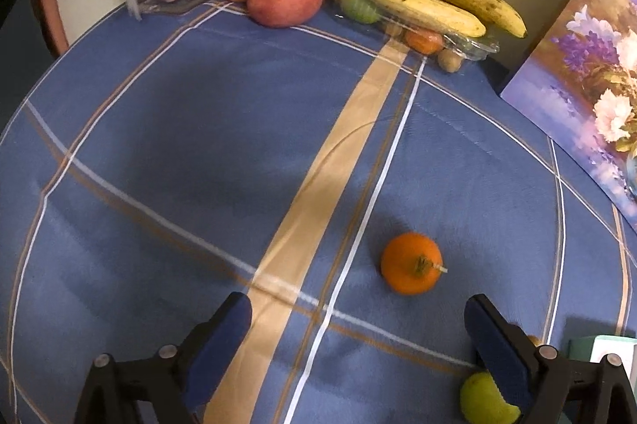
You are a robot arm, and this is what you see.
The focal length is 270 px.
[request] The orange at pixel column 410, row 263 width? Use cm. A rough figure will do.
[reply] Somewhere near 4 cm.
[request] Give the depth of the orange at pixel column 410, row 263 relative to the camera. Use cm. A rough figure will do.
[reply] Estimated at 14 cm.
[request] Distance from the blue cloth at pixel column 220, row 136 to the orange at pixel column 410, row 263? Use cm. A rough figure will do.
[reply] It's about 14 cm.
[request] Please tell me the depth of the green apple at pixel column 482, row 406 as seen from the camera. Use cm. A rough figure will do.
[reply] 12 cm or so.
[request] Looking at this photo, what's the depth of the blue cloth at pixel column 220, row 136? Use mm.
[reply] 157 mm, roughly.
